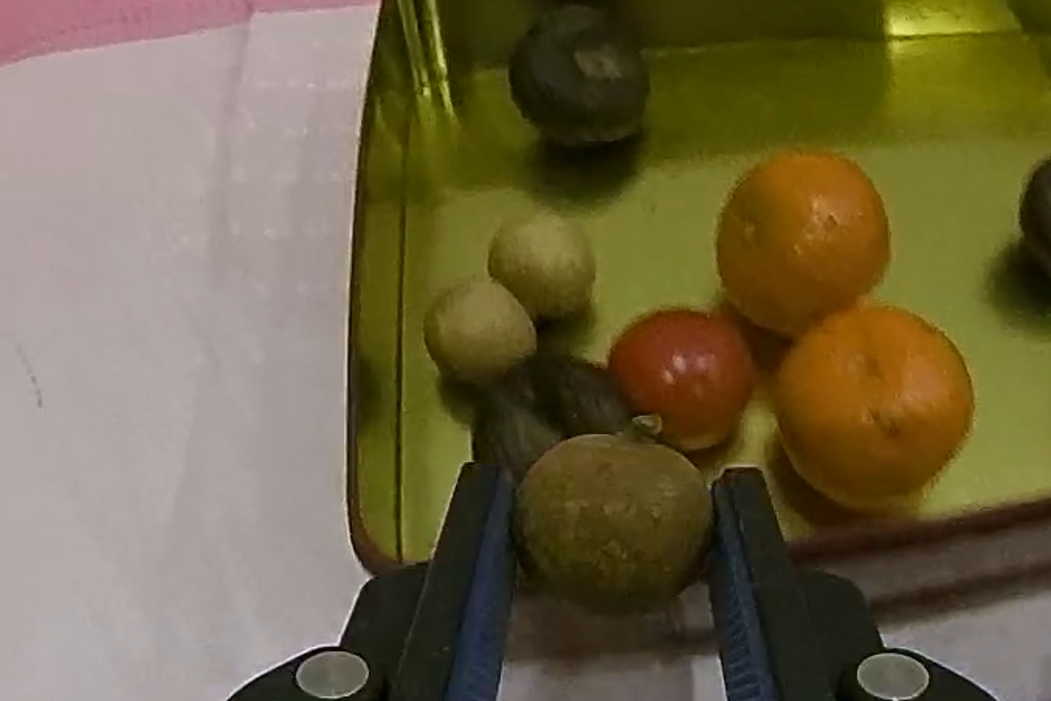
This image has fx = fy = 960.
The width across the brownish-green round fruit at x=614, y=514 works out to 2.3 cm.
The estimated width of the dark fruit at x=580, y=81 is 3.8 cm.
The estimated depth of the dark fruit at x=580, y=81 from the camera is 25.2 cm.
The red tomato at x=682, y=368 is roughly 2.9 cm across.
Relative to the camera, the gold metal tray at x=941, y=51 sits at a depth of 29.2 cm.
